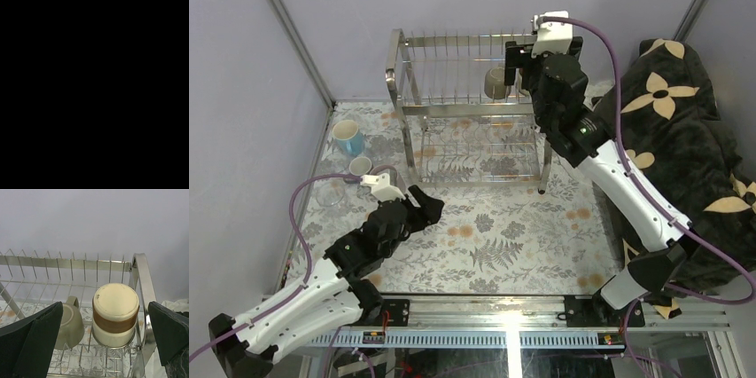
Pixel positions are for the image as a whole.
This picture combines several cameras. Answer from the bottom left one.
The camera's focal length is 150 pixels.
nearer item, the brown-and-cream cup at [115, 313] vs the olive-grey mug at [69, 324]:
the brown-and-cream cup
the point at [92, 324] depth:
0.25 metres
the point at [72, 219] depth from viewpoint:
0.46 metres
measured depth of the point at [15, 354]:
0.07 metres
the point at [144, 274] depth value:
0.26 metres
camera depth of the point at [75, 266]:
0.36 metres
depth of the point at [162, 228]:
0.45 metres
